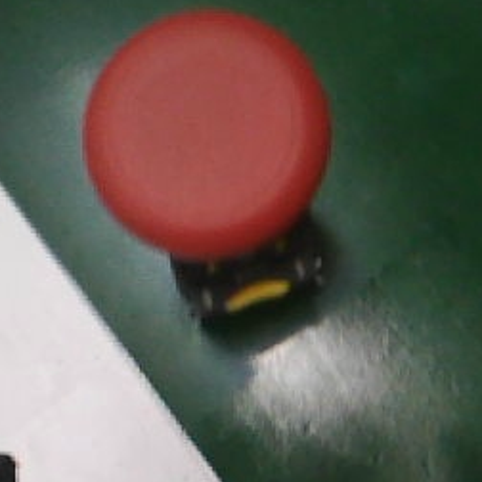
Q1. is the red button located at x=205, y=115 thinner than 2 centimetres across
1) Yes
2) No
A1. 2

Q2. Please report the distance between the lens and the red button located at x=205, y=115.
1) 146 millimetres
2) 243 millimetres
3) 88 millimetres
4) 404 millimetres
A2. 1

